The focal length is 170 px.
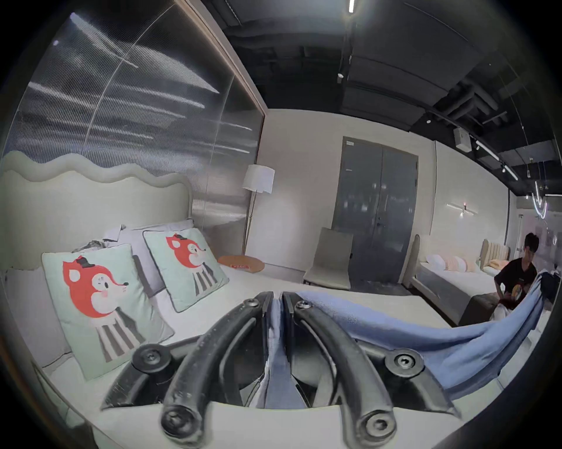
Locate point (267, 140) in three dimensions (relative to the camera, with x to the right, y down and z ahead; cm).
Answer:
(-23.3, -142.9, 259.8)

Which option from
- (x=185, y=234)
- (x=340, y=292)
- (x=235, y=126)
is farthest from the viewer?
(x=235, y=126)

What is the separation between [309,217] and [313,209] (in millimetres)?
133

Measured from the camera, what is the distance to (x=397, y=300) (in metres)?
0.911

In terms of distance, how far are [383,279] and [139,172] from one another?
11.083ft

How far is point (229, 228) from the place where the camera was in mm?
2093

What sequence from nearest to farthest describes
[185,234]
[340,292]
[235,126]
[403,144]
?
[185,234] → [340,292] → [235,126] → [403,144]

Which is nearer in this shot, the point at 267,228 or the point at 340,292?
the point at 340,292

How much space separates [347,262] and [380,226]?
121.5 cm

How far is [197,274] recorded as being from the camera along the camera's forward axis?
74.0 cm

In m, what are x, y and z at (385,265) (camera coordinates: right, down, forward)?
(1.764, 0.701, 2.420)

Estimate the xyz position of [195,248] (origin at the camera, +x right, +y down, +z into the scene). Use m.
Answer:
(-0.465, 0.130, 0.820)

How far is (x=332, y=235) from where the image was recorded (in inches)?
69.41

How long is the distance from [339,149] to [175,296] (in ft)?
8.988

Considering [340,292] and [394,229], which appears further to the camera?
[394,229]

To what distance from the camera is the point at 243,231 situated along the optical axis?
99.30 inches

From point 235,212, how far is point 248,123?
4.322ft

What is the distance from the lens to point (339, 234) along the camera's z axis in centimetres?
175.0

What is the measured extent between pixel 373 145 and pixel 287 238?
211.3 cm

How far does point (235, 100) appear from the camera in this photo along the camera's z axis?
1.632m

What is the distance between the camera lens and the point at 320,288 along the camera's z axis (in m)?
1.054

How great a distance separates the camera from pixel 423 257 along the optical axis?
2028 millimetres

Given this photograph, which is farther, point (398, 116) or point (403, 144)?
point (403, 144)
